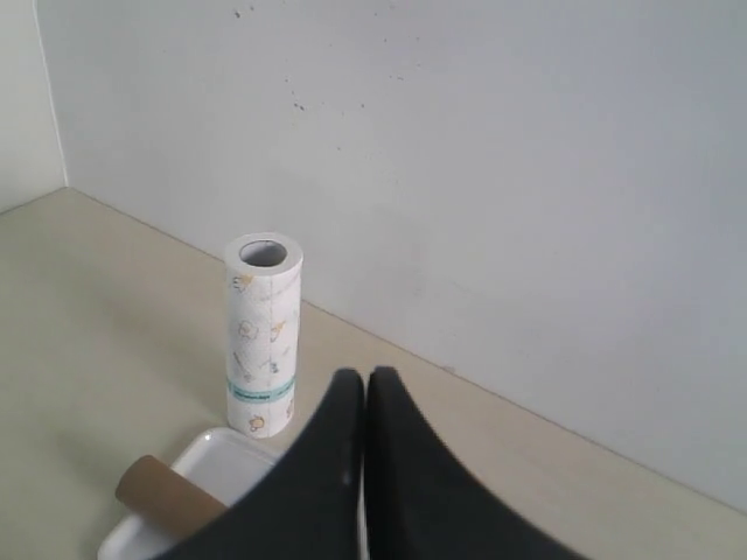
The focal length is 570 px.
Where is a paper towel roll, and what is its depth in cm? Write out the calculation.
Location: (263, 261)
Edges: (229, 335), (297, 335)
Size in the image = 297 - 229 = 68 px
Actual size: about 7.4 cm
Distance from the camera = focal length * actual size / size in the image = 570 * 7.4 / 68 = 62.0 cm
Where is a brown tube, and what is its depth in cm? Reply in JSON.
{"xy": [159, 495], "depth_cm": 58.9}
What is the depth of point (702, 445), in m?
0.686
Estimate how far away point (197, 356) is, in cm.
80.6
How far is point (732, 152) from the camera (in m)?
0.526
